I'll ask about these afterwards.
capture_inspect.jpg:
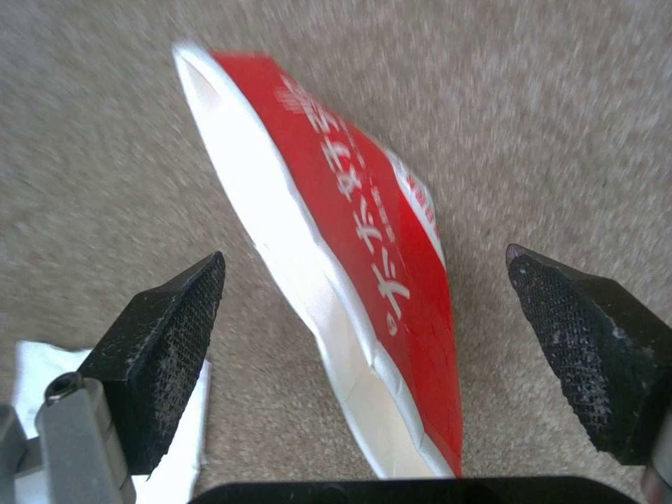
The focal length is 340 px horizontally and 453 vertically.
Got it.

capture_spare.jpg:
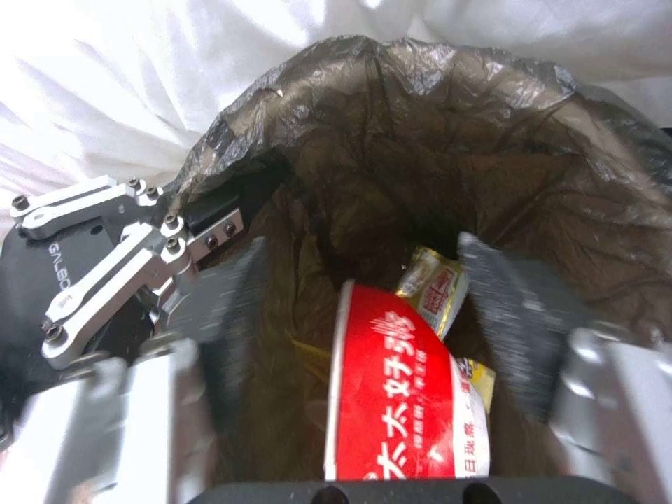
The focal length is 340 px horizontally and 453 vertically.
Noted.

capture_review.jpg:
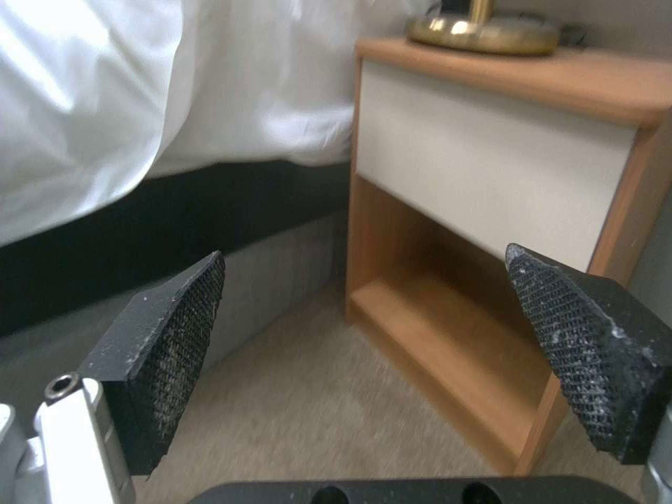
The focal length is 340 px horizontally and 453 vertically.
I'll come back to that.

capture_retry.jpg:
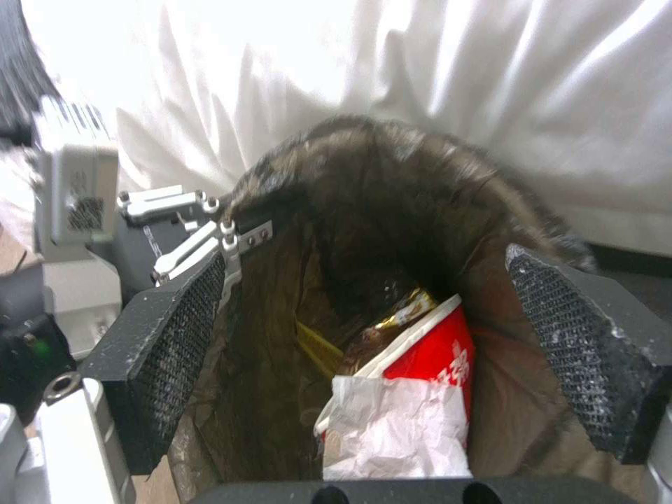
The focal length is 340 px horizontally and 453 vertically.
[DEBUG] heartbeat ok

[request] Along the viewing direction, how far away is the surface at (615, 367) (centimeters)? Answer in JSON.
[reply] {"result_cm": 7.8}
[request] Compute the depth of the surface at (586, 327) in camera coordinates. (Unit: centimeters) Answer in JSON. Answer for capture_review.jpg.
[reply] {"result_cm": 8.4}
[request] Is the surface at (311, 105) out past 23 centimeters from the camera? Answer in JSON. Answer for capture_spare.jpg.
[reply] {"result": false}
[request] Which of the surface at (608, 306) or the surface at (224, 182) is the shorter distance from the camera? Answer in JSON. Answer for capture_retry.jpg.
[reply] {"result": "surface at (608, 306)"}
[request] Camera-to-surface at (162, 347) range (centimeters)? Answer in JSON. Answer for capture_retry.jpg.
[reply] {"result_cm": 8.4}
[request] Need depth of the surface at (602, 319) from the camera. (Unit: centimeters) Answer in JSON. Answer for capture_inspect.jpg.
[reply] {"result_cm": 8.1}
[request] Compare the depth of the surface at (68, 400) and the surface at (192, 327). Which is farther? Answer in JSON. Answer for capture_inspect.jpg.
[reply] {"result": "surface at (192, 327)"}
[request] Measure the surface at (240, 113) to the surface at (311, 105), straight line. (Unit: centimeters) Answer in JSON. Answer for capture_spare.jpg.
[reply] {"result_cm": 2.9}
